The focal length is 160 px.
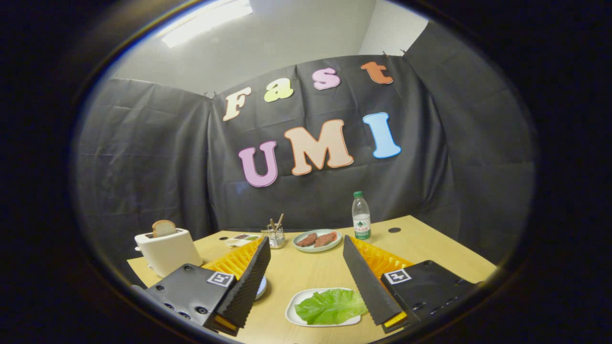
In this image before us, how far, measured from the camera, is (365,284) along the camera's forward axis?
0.08 meters

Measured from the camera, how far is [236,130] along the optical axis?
3.591ft

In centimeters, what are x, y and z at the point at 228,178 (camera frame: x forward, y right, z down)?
(108.7, -63.3, 0.2)

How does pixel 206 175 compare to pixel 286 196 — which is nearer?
pixel 286 196

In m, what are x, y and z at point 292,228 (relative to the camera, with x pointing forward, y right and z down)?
(0.969, -0.121, 0.373)

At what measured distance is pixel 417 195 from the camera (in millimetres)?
770

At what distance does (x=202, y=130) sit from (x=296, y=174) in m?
0.99

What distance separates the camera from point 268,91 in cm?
103.9

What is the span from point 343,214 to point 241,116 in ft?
3.71

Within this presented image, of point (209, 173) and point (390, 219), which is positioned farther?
point (209, 173)

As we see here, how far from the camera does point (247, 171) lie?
1.05 meters

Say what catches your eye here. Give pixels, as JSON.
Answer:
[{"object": "small wire holder", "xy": [276, 236]}, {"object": "water bottle", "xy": [360, 216]}, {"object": "white tray", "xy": [291, 312]}, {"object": "white toaster", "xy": [168, 250]}]

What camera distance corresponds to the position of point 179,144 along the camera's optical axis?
84.8cm

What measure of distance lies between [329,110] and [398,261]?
3.349 feet

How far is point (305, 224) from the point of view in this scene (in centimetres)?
95.2

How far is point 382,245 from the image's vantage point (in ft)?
1.62

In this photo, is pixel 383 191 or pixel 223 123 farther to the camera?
pixel 223 123

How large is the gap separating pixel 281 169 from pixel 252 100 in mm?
737
